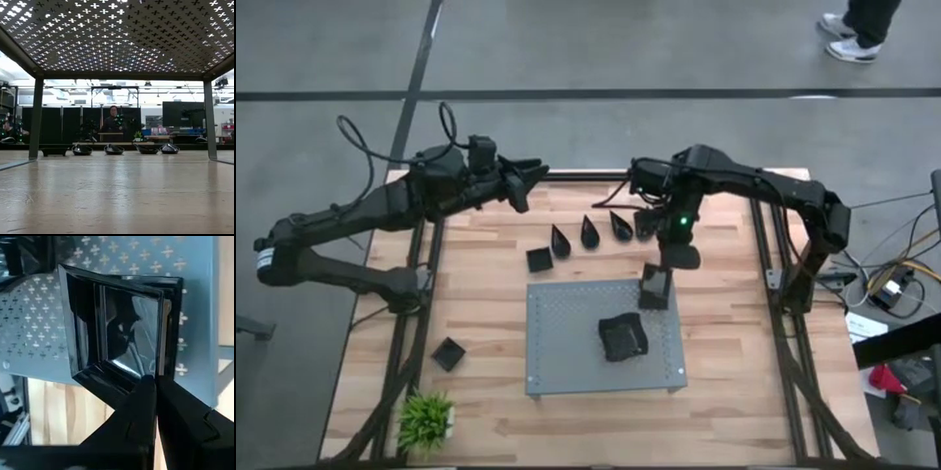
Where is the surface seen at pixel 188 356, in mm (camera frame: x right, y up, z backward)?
(44, -2, -164)

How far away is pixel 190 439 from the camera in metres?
0.066

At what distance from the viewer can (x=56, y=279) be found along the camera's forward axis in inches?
8.46

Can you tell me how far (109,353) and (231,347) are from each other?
185 mm

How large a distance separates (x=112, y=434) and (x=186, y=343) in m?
0.112

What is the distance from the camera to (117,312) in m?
0.147

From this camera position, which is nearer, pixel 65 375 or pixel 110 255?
pixel 110 255

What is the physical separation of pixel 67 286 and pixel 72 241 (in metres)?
0.066

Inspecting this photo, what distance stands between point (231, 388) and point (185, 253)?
0.198m

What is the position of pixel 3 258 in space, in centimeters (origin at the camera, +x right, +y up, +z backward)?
(-8.7, 7.3, -21.1)

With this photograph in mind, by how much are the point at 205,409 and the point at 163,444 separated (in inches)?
1.04

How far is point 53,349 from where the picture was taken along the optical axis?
22.9 cm

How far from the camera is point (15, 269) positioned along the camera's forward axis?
212 millimetres

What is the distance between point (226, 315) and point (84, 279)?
7.70 inches

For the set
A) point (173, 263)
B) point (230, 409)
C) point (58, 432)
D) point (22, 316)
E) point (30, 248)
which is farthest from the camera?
point (58, 432)

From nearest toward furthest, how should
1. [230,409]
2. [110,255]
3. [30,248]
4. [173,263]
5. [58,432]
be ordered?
[173,263] → [110,255] → [30,248] → [230,409] → [58,432]

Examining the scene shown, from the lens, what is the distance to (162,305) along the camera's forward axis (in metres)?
0.125

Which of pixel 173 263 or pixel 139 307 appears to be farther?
pixel 173 263

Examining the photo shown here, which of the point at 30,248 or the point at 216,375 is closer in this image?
the point at 216,375

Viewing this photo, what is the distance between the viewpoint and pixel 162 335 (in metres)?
0.126

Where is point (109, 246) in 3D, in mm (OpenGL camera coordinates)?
(-5, 73, -182)

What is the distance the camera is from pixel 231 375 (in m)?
0.213

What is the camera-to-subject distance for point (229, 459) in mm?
48
